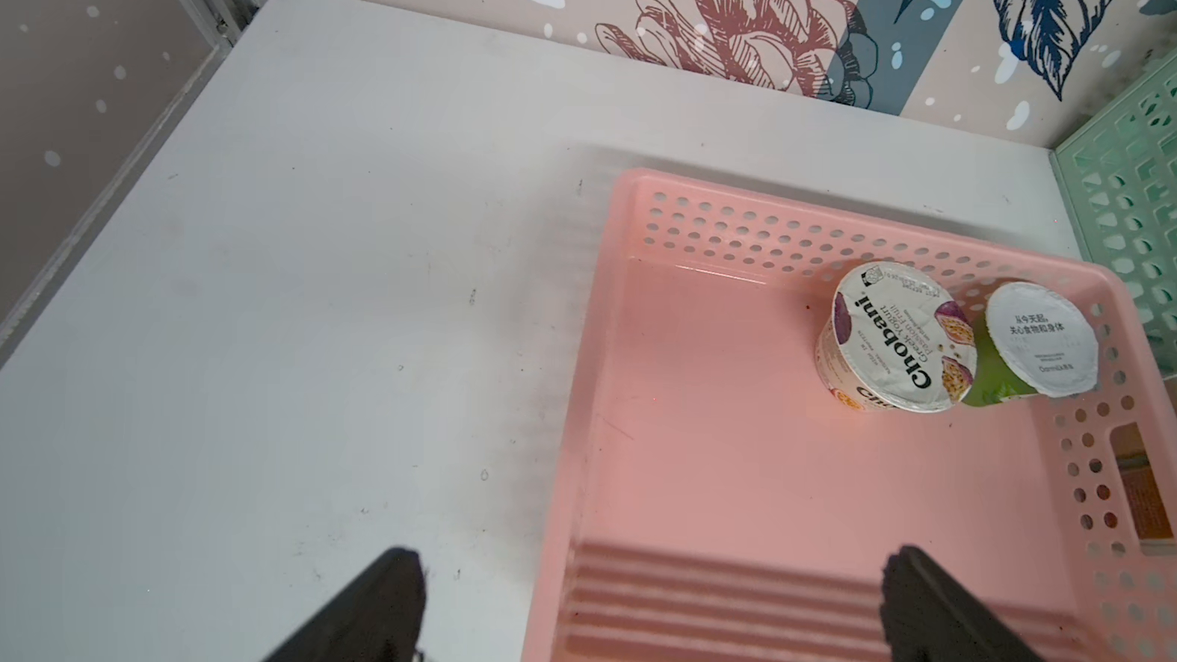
would the green-sided cup at (1042, 341) be more than 10cm across

No

How far into the scene is the green-sided cup at (1042, 341), counting from the camera?

31.2cm

I want to know how far the green-sided cup at (1042, 341) is from the wide Chobani cup at (900, 349).

9.0cm

What's the depth of the wide Chobani cup at (900, 349) in this frame?

30.9cm

